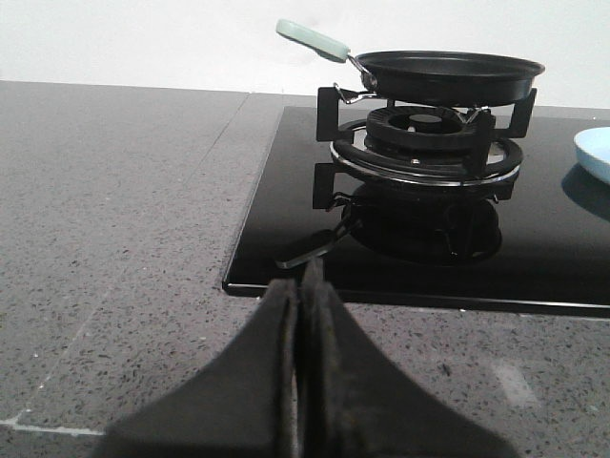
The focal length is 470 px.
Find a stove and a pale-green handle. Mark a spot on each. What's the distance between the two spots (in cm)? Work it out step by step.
Stove: pixel (426, 209), depth ≈ 34.7 cm
Pale-green handle: pixel (327, 47), depth ≈ 38.3 cm
Offset across the image ≈ 15.1 cm
Depth offset = 38.3 - 34.7 = 3.6 cm
Total distance = √(offset across the image² + depth offset²) = √(15.1² + 3.6²) = 15.5 cm
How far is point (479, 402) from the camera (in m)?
0.19
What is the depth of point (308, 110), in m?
0.62
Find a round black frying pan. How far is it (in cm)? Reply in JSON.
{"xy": [441, 78], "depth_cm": 35.5}
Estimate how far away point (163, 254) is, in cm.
28.5
